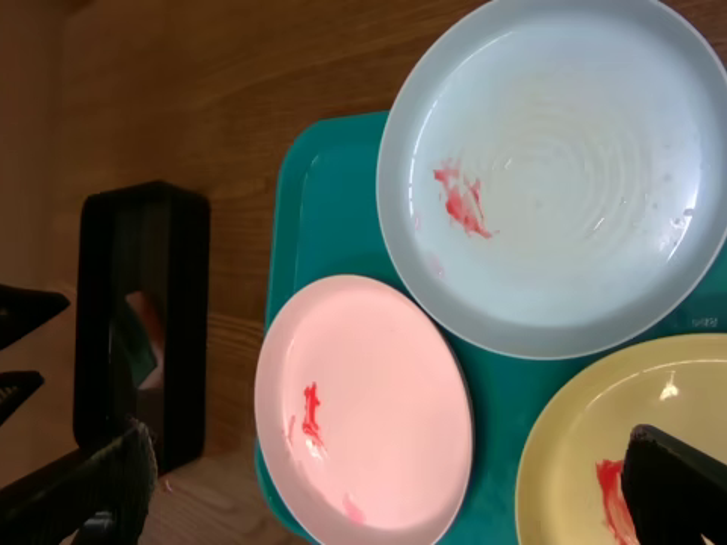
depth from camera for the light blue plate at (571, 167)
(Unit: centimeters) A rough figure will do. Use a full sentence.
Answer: Along the camera's viewing axis, the light blue plate at (571, 167) is 25 cm out.
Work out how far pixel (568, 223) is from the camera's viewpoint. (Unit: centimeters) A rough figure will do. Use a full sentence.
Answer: The depth of pixel (568, 223) is 25 cm.
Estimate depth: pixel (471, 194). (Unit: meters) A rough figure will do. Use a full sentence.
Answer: The camera is separated from pixel (471, 194) by 0.28 m.
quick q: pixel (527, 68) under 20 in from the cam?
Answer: Yes
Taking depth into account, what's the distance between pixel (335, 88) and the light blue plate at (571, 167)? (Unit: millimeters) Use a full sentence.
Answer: Pixel (335, 88) and the light blue plate at (571, 167) are 202 mm apart.
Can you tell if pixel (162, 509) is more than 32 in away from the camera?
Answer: No
